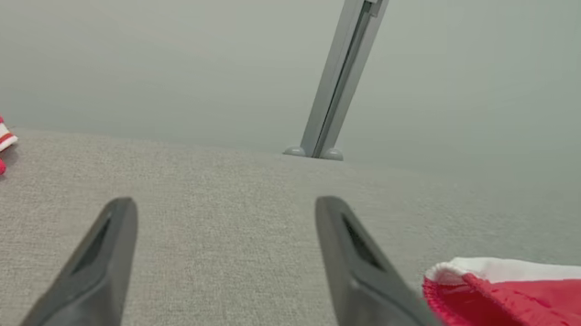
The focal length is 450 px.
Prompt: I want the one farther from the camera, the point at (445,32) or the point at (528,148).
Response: In this photo, of the point at (445,32) and the point at (528,148), the more distant one is the point at (528,148).

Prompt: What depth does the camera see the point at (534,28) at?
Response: The distance from the camera to the point at (534,28) is 77.2 centimetres.

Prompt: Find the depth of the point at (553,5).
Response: The point at (553,5) appears at a camera distance of 75.7 centimetres.

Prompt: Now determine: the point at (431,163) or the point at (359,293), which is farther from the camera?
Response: Measured from the camera, the farther of the point at (431,163) and the point at (359,293) is the point at (431,163).

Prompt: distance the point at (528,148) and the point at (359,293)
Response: The distance from the point at (528,148) to the point at (359,293) is 92.8 centimetres.

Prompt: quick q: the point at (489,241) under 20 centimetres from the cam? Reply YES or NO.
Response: NO

